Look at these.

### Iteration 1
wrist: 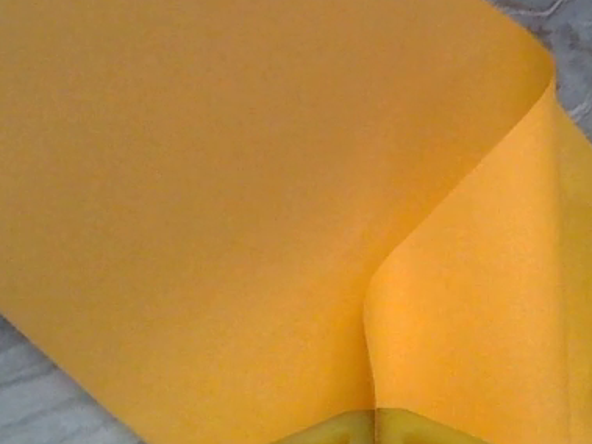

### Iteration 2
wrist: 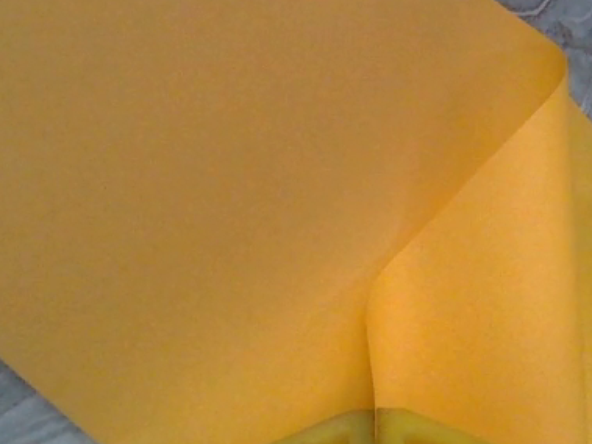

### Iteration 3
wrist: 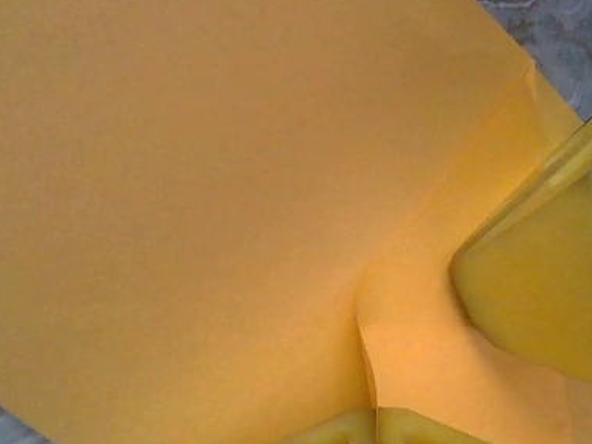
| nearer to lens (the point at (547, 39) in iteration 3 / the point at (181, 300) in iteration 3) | The point at (181, 300) in iteration 3. |
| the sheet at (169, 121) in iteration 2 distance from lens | 94 mm. |
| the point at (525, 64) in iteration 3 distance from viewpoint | 113 mm. |
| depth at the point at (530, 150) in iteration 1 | 115 mm. |
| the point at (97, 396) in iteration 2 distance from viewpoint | 87 mm. |
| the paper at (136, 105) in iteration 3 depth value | 90 mm. |
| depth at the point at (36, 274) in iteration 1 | 92 mm. |
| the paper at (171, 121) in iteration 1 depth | 99 mm. |
